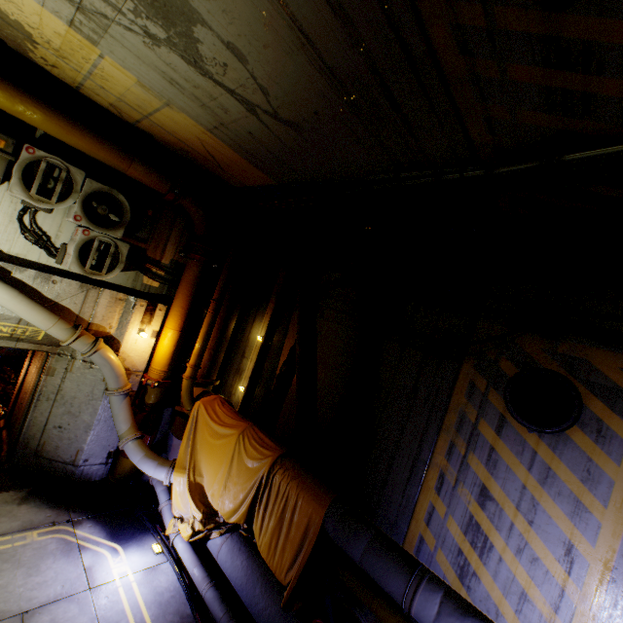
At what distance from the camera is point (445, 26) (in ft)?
7.58

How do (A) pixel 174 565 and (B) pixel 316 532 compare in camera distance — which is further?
(A) pixel 174 565

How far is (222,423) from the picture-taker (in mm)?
6195

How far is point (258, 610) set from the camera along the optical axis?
463cm

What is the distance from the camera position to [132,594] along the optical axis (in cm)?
470

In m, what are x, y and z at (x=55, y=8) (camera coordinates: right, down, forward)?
(-2.87, -3.40, 3.49)

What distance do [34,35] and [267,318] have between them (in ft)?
19.9

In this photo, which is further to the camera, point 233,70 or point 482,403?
point 482,403

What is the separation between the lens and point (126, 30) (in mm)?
3469

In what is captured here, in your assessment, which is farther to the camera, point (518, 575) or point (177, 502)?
point (177, 502)

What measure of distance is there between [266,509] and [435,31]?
6.25 m

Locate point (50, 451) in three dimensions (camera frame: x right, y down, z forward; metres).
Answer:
(-5.33, 2.85, 6.35)

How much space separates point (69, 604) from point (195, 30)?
7.29m

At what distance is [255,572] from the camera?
4969mm

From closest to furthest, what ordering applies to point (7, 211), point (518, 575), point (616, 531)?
point (616, 531) < point (518, 575) < point (7, 211)

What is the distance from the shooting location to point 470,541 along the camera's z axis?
4.25m

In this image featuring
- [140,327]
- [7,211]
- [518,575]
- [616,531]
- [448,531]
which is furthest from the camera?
[140,327]

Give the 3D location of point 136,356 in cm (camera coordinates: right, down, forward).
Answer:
(-380, 98, 677)

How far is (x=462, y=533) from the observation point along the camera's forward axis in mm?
4328

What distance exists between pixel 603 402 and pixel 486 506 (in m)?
1.99

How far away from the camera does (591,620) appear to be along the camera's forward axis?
134 inches

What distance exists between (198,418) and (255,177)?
201 inches

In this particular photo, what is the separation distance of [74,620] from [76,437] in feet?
10.6
